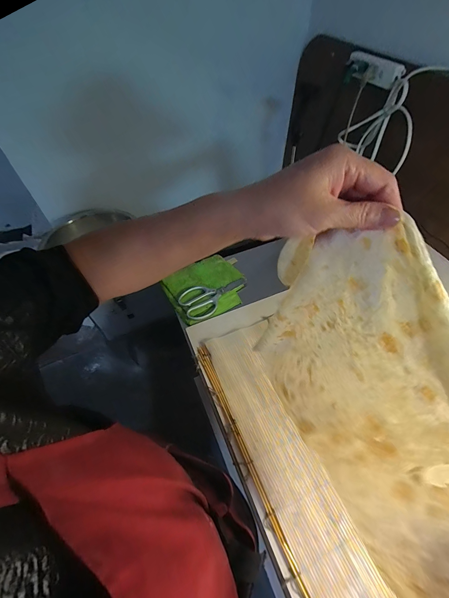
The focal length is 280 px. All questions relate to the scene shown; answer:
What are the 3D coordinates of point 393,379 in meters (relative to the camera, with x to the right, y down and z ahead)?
(0.163, 0.077, 0.266)

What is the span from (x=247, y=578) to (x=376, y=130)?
1176 mm

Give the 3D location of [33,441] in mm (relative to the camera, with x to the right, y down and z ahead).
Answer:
(-141, 105, 203)

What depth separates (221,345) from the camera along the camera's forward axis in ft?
2.221

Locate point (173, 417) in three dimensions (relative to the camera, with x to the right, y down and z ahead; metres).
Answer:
(-0.325, 0.749, 1.744)

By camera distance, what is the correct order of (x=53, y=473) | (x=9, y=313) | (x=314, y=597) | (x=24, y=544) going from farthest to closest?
(x=314, y=597)
(x=9, y=313)
(x=53, y=473)
(x=24, y=544)

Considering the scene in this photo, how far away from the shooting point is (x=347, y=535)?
1.527ft

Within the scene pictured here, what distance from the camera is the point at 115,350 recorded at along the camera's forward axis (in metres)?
1.659

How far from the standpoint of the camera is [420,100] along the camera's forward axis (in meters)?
0.758

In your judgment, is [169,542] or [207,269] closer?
[169,542]

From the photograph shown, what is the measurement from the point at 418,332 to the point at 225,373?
17.98 inches

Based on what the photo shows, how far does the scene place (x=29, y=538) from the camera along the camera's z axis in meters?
0.158

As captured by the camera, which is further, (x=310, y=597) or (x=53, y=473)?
(x=310, y=597)

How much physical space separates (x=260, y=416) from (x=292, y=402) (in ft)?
0.518

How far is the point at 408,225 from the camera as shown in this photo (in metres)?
0.216

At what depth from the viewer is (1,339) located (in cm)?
21.4

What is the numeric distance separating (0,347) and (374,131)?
115.2 cm

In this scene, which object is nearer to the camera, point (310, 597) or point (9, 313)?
point (9, 313)

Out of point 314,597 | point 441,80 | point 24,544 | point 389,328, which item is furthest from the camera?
point 441,80

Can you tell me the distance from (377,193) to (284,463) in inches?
19.98

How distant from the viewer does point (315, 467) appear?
515mm

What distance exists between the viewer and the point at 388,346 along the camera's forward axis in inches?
10.19
